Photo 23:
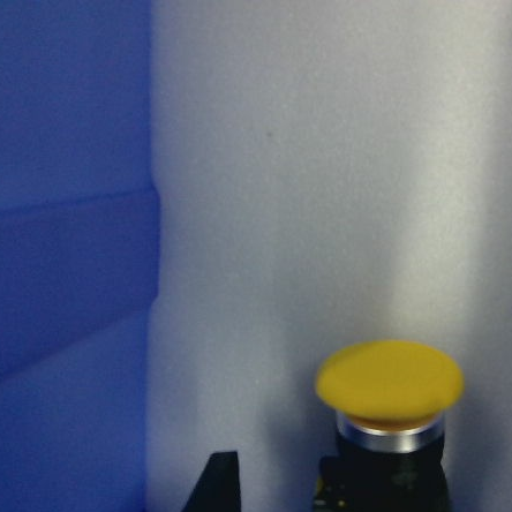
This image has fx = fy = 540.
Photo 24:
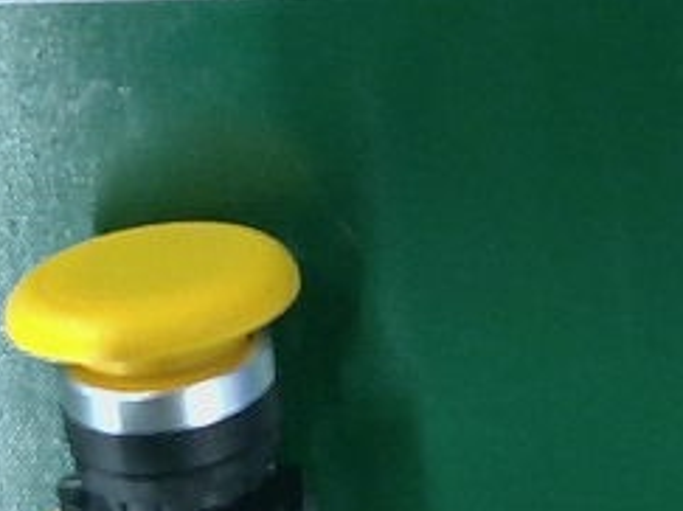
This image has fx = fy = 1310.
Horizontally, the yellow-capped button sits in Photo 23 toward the right.
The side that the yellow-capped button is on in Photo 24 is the left.
